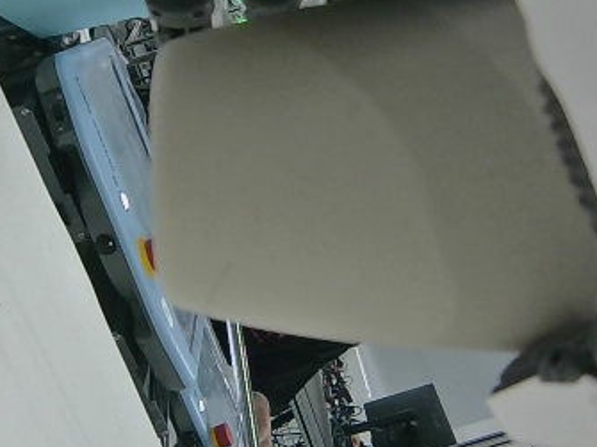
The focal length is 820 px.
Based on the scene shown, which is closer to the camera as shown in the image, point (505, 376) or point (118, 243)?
point (505, 376)

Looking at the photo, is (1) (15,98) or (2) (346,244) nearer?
(2) (346,244)

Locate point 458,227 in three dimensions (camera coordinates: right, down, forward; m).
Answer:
(0.021, 0.000, 0.110)

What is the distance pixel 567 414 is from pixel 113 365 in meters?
0.49

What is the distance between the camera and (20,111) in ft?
1.99

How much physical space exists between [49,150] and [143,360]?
0.647ft

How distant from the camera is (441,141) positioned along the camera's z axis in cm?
11.0

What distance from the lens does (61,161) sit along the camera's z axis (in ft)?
2.06

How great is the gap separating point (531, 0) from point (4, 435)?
0.36 metres

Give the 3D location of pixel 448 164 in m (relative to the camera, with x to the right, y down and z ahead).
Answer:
(0.020, -0.008, 0.110)

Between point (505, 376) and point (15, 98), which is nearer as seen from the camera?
point (505, 376)

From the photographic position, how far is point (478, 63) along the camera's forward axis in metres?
0.11

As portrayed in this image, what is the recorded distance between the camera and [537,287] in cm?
11.0

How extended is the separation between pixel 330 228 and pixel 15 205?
1.288ft

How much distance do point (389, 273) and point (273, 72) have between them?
0.109 feet

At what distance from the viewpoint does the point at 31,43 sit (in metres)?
0.72

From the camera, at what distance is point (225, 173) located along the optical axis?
4.76 inches

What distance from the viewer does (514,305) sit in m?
0.11

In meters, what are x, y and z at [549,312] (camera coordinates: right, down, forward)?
(0.033, 0.012, 0.110)

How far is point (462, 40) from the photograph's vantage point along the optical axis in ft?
0.36
